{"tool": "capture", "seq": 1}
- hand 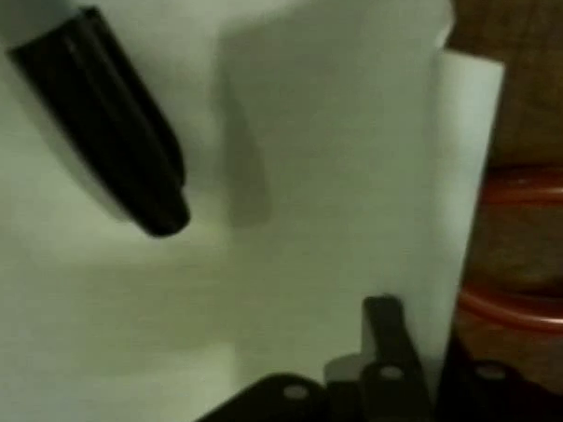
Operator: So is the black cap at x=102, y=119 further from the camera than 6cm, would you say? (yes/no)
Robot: yes
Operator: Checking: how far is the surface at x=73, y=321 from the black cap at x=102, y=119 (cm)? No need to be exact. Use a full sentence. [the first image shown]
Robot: The surface at x=73, y=321 and the black cap at x=102, y=119 are 7cm apart.
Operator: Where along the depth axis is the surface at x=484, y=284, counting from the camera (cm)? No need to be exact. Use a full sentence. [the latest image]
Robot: The camera is separated from the surface at x=484, y=284 by 19cm.
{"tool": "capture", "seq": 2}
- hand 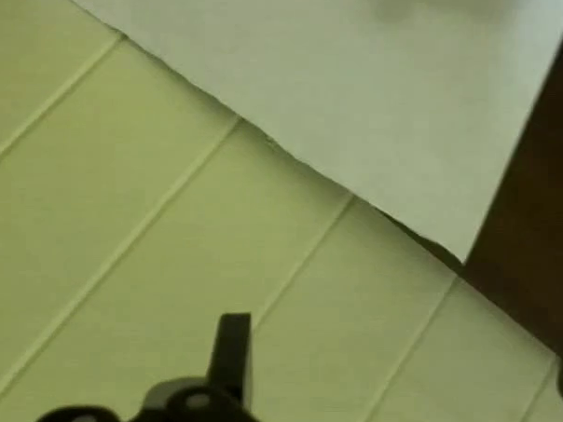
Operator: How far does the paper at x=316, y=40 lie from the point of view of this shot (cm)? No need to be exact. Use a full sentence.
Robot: Looking through the camera, the paper at x=316, y=40 is about 29cm away.
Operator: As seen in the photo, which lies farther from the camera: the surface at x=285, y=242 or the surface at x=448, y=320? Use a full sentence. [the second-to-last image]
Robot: Looking at the surface at x=285, y=242 and the surface at x=448, y=320, the one further back is the surface at x=285, y=242.
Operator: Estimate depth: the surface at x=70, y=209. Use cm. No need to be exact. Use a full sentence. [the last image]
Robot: The camera sees the surface at x=70, y=209 at a depth of 33cm.
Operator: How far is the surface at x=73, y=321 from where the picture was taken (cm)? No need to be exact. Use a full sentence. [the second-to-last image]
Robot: The z-distance from the camera to the surface at x=73, y=321 is 18cm.
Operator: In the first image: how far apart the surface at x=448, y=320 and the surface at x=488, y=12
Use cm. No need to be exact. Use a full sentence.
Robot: The actual distance between the surface at x=448, y=320 and the surface at x=488, y=12 is close to 7cm.
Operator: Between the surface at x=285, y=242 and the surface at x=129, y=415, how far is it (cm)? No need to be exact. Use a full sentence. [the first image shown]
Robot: The direct distance between the surface at x=129, y=415 and the surface at x=285, y=242 works out to 7cm.
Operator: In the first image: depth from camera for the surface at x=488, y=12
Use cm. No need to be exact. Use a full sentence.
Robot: Along the camera's viewing axis, the surface at x=488, y=12 is 15cm out.
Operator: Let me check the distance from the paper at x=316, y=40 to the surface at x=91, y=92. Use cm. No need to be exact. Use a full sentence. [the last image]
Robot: The 3D distance between the paper at x=316, y=40 and the surface at x=91, y=92 comes to 13cm.
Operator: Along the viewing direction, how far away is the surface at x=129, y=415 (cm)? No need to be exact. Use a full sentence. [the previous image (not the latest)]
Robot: Judging by eye, the surface at x=129, y=415 is 20cm from the camera.
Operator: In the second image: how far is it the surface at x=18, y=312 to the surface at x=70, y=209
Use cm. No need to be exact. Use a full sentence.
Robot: The surface at x=18, y=312 and the surface at x=70, y=209 sit about 6cm from each other.
